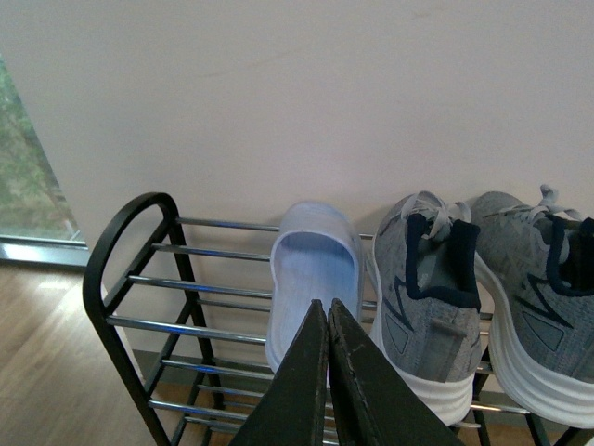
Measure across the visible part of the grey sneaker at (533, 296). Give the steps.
Physical size ~ 16.5 cm
Edges: (533, 207), (533, 412)
Size in the image = 412 - 207 = 205 px
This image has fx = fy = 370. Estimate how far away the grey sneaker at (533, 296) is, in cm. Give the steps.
Distance = focal length * physical size / size in the image = 370 * 16.5 / 205 = 29.8 cm
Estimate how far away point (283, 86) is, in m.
0.42
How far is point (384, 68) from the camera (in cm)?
39.2
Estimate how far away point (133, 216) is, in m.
0.41
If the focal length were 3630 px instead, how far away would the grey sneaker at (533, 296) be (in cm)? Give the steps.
Distance = focal length * physical size / size in the image = 3630 * 16.5 / 205 = 292.2 cm
